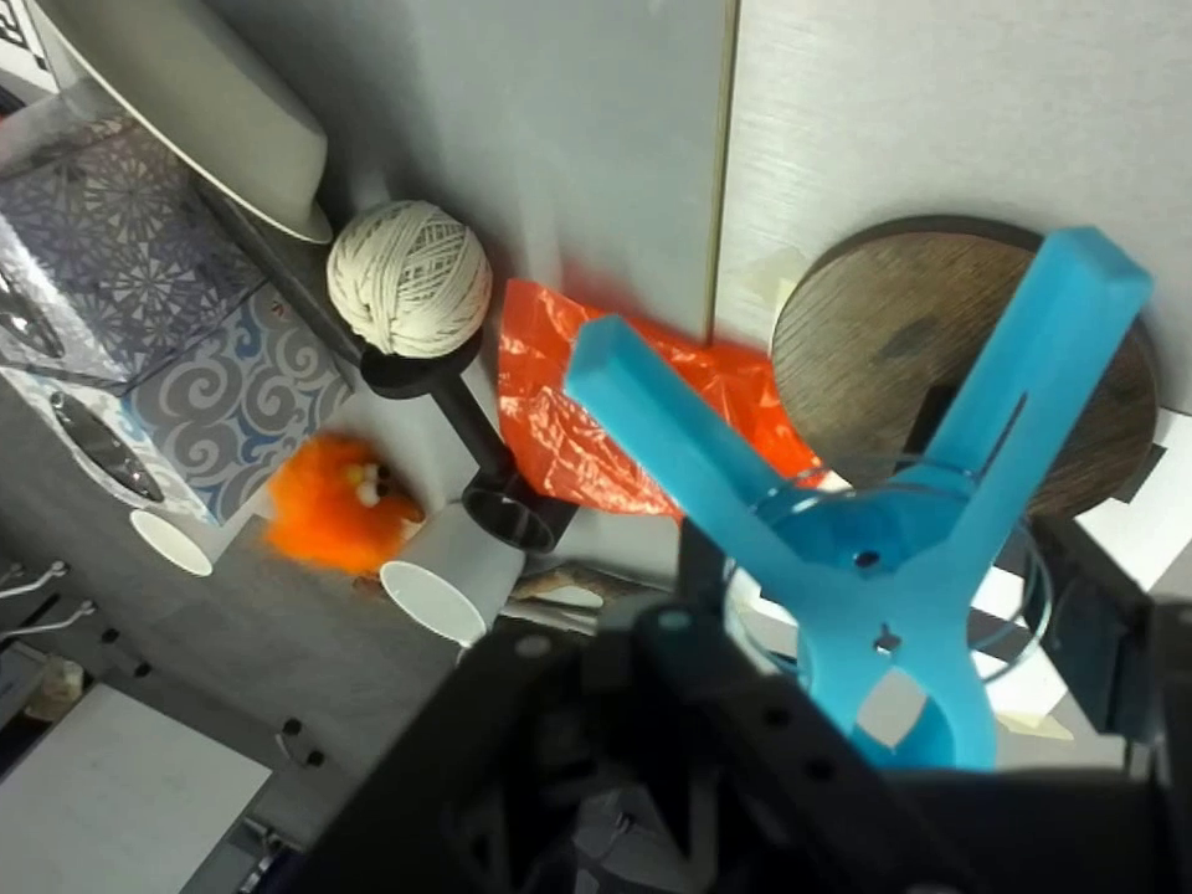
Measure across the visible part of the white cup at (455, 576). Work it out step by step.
True span ≈ 8.0 cm
Endpoints: (411, 541), (499, 610)
Span in the image = √((499 − 411)² + (610 − 541)²) = 112 px
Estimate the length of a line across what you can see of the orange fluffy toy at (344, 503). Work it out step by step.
True span ≈ 9.8 cm
Endpoints: (292, 558), (382, 465)
Span in the image = √((382 − 292)² + (558 − 465)²) = 129 px
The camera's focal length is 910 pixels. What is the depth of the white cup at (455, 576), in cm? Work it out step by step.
Depth = focal length × true span ÷ span in the image = 910 × 8.0 ÷ 112 = 65.0 cm
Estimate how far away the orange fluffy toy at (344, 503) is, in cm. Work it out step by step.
Depth = focal length × true span ÷ span in the image = 910 × 9.8 ÷ 129 = 69.1 cm
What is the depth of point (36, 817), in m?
4.574
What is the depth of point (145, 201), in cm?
47.0
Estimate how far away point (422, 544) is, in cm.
65.3
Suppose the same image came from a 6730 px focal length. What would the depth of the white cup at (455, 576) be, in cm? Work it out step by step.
Depth = focal length × true span ÷ span in the image = 6730 × 8.0 ÷ 112 = 480.7 cm
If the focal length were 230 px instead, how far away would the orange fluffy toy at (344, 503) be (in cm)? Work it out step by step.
Depth = focal length × true span ÷ span in the image = 230 × 9.8 ÷ 129 = 17.5 cm
